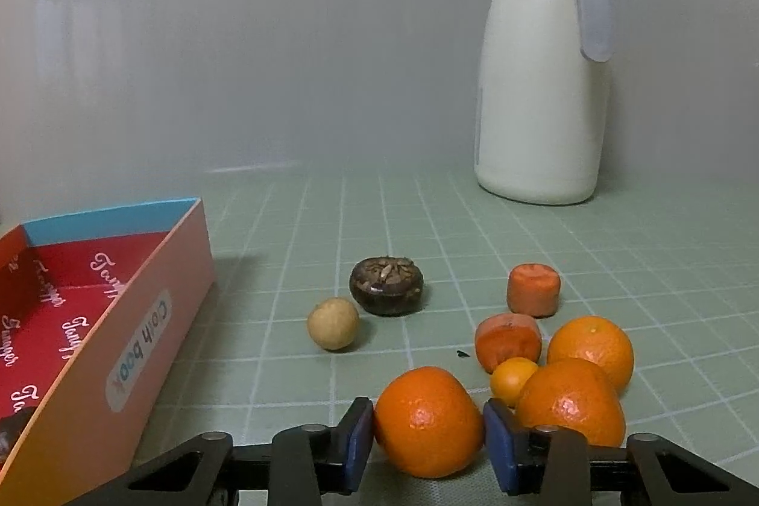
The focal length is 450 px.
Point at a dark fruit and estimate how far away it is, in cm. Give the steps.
Position in the image: (384, 284)
Opposite edges: (349, 286), (423, 286)
Size in the image = 423 - 349 = 74 px
True size ≈ 4.1 cm
Depth = focal length · true size / size in the image = 450 · 4.1 / 74 = 24.9 cm
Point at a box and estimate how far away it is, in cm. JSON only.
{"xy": [69, 317], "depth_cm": 23.1}
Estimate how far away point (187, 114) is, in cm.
44.4
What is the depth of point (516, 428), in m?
0.114
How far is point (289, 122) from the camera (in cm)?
46.8
